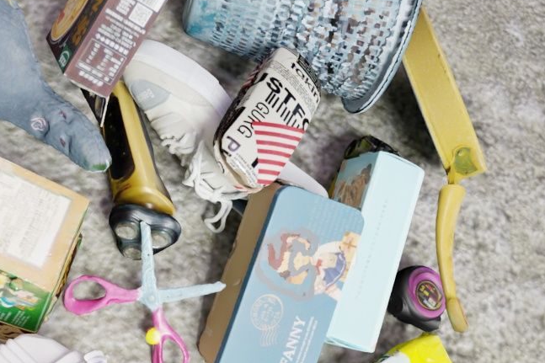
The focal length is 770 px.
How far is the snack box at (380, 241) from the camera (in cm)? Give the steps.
Edges: (386, 151), (333, 345)
Physical size ≈ 18.1 cm
Size in the image = √((386 − 333)² + (345 − 151)²) = 201 px
Depth = focal length × physical size / size in the image = 770 × 18.1 / 201 = 69.3 cm
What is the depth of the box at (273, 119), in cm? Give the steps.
Edges: (302, 58), (230, 184)
Physical size ≈ 12.3 cm
Size in the image = √((302 − 230)² + (184 − 58)²) = 145 px
Depth = focal length × physical size / size in the image = 770 × 12.3 / 145 = 65.3 cm
